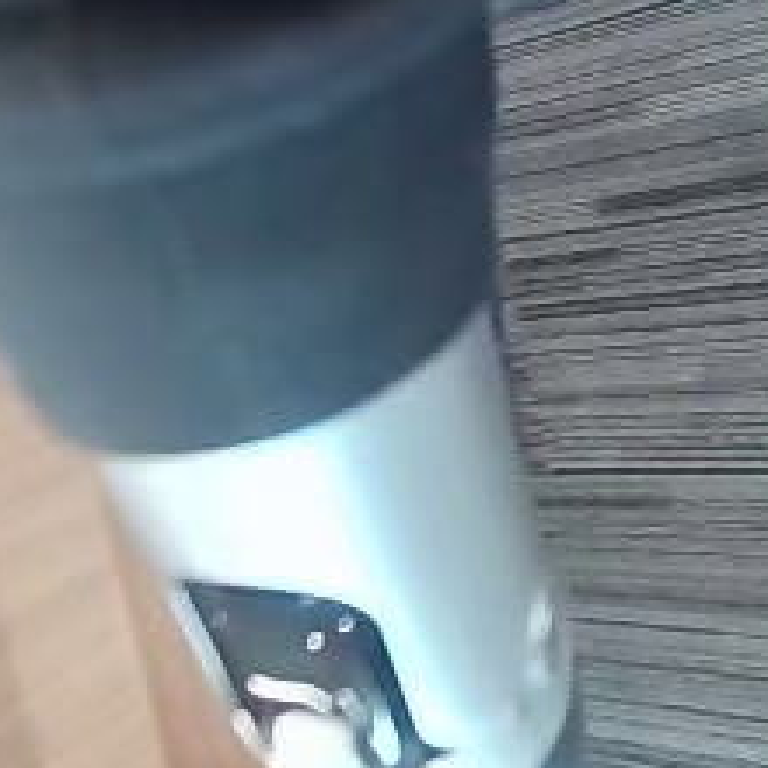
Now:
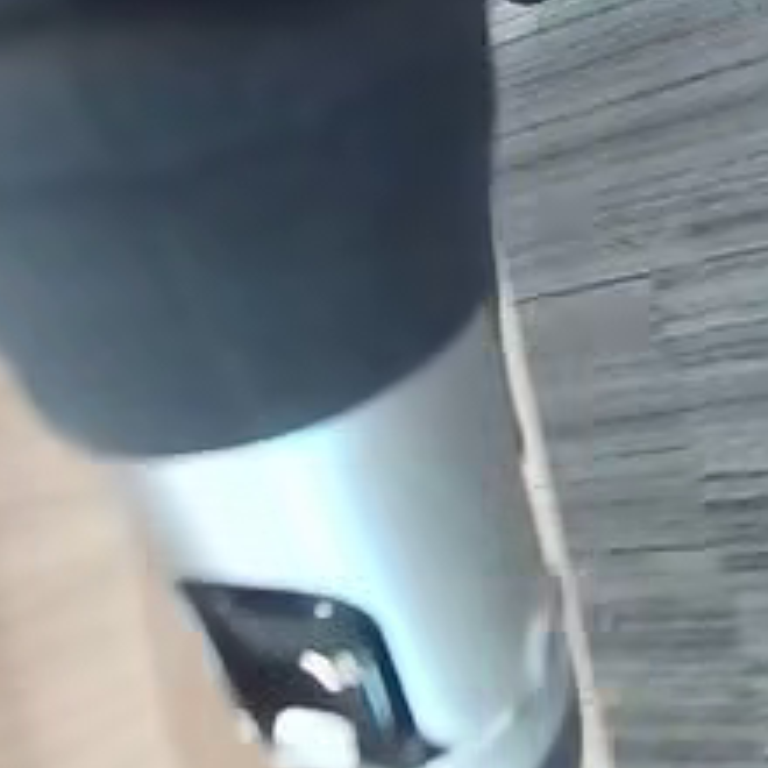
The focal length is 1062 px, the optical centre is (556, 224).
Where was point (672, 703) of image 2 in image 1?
hidden
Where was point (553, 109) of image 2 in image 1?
out of view
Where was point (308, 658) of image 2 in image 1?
on the gripper
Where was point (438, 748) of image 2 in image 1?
on the gripper
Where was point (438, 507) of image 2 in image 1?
on the gripper
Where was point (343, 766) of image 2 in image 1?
on the gripper
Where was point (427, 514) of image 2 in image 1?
on the gripper
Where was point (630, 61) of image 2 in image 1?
out of view
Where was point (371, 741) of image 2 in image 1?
on the gripper
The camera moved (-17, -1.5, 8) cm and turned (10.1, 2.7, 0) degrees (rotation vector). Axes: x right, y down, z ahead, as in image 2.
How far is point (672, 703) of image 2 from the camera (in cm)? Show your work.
Match in image 1: hidden, so can't triangulate
Depth ≈ 69.5 cm
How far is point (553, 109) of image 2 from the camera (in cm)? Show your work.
Match in image 1: out of view, so can't triangulate
Depth ≈ 71.3 cm
